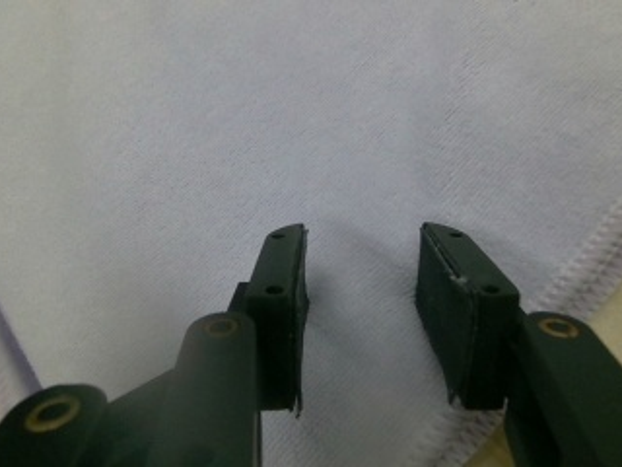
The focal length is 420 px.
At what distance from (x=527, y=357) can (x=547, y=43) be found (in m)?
0.127

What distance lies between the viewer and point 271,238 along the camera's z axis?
0.097 metres

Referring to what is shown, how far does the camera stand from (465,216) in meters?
0.119

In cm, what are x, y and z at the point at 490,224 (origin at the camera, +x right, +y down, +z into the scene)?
(4.9, -0.2, 11.4)

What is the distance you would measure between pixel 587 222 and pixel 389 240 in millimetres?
59

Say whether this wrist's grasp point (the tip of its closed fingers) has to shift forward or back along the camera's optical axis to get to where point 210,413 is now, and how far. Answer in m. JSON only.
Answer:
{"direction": "back", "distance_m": 0.058}

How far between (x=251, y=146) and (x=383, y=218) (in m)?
0.065

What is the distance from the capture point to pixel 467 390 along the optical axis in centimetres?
7.6

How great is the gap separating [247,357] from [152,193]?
127 mm

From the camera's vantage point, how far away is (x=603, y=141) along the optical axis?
0.131m

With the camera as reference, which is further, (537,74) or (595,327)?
(537,74)

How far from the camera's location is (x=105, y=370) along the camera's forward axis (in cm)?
14.7

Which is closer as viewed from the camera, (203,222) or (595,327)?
(595,327)

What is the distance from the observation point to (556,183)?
0.421ft

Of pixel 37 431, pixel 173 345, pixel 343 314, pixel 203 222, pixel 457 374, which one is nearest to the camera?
pixel 37 431

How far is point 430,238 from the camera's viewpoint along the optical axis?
0.095m

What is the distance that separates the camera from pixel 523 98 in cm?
13.9

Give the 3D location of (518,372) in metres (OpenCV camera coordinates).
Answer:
(0.035, 0.023, 0.069)

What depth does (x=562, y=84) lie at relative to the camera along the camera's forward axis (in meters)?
0.138

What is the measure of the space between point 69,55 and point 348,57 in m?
0.148

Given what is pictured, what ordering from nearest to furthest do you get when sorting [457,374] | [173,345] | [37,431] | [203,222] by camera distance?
[37,431] → [457,374] → [173,345] → [203,222]

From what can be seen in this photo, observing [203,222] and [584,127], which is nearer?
[584,127]

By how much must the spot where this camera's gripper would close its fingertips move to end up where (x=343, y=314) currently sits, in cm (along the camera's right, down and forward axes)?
(-0.4, 1.6, 0.7)

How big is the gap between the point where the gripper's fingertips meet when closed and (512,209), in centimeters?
4.4

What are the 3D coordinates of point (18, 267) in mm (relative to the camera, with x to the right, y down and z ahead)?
(-125, 15, 184)

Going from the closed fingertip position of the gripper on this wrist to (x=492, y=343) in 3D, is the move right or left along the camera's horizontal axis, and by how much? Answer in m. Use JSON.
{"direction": "right", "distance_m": 0.019}
